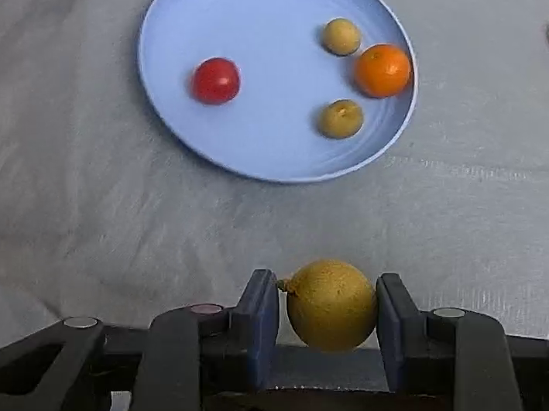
If the wrist camera were aimed at the orange fruit near (382, 70), which way should it pan to aim at the red tomato near (214, 84), right or left?
Answer: left
If this photo were turned upside down, would the orange fruit near (382, 70) show up to the left or right of the red tomato near (214, 84)?
Answer: left
